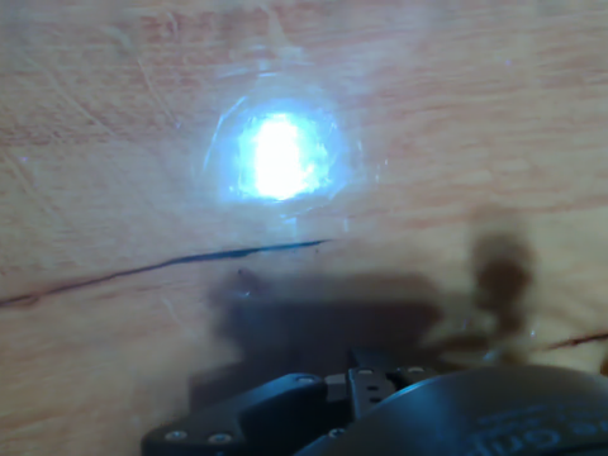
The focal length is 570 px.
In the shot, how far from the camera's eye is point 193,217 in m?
0.244

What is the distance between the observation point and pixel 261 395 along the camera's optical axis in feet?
0.420

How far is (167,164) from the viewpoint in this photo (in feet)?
0.796

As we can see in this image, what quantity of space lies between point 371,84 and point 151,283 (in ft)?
0.418

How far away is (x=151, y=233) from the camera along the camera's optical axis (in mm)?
242

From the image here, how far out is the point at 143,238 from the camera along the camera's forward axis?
0.794 ft

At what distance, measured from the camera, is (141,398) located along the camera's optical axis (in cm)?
24.2

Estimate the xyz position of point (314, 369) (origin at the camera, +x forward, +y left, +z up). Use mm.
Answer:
(248, -5, -61)

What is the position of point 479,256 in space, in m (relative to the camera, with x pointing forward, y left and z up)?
(0.253, -0.076, -0.012)

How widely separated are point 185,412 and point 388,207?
0.124 metres

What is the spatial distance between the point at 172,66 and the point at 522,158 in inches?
6.12

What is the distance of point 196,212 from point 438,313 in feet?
0.372

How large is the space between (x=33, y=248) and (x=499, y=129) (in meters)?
0.206

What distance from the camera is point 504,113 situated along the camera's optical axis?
0.830ft

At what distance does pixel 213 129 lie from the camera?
24.4cm

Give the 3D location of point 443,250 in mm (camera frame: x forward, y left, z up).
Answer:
(252, -60, -10)

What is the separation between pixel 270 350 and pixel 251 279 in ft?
0.104

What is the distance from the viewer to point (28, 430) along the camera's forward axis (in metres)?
0.239
